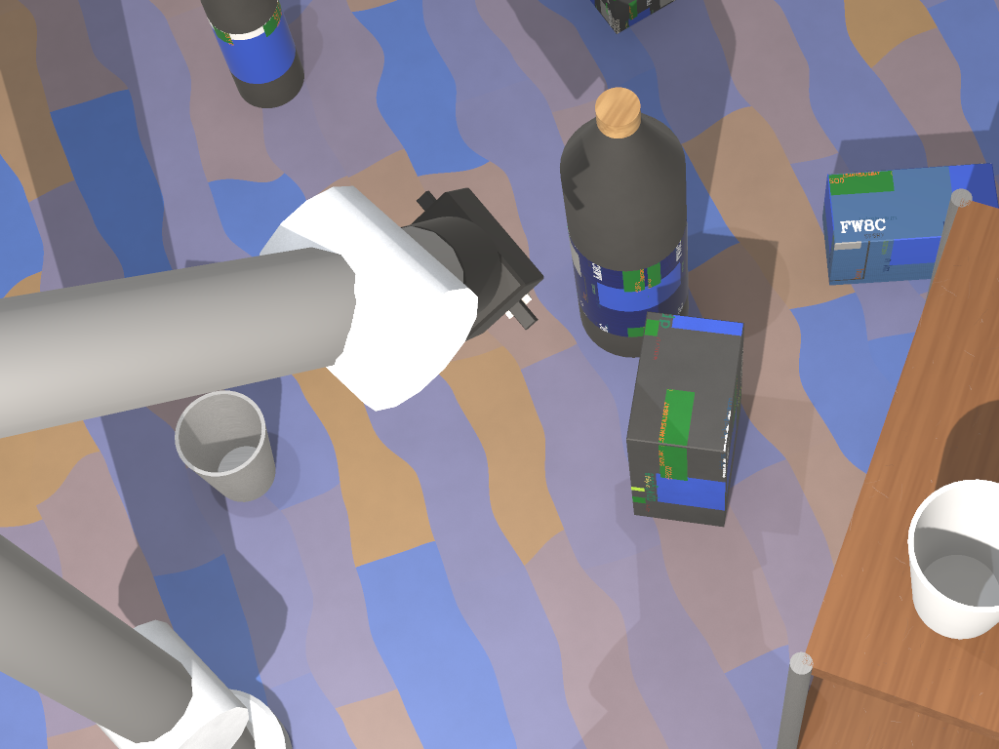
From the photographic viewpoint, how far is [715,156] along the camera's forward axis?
5.228ft

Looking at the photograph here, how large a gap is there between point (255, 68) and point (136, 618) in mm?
468

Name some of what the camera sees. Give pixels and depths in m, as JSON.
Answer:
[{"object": "cup", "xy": [226, 445], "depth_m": 1.517}, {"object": "box", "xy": [894, 219], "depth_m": 1.472}]

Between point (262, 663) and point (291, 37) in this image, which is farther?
point (291, 37)

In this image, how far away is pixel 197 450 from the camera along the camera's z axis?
1.481m

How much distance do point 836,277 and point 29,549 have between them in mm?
678

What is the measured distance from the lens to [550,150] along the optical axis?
5.287ft

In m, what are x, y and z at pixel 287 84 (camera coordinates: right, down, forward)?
(-0.182, -0.249, 1.636)

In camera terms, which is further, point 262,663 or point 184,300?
point 262,663

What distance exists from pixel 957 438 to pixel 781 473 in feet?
1.062

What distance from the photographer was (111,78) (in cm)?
168.5

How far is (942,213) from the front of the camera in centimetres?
147.0

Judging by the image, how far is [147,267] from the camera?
1605 millimetres

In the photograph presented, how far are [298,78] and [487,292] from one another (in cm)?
65.0

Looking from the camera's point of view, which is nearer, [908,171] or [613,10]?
[908,171]

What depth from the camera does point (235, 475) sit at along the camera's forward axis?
1.436 m

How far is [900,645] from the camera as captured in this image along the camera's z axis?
3.654 ft

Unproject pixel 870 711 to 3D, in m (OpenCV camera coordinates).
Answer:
(0.269, 0.244, 1.380)
